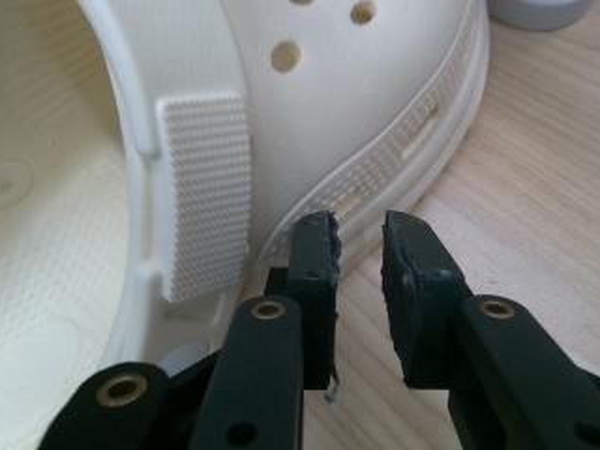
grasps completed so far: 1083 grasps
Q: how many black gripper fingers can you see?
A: two fingers
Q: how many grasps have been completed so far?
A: 1083 grasps have been completed so far.
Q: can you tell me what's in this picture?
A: a black gripper is reaching toward a white clog-style shoe with holes in it, resting on a light wood-grain surface.
Q: Give me the range from the camera to pixel [435, 179]. Answer in inches. Digits only.
A: 5.7
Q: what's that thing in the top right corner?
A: it's the bottom part of a smooth, rounded grey object, but too little of it shows to say what it is.
Q: Is pixel [77, 254] nearer the camera than the strap at [207, 188] is?
A: nope
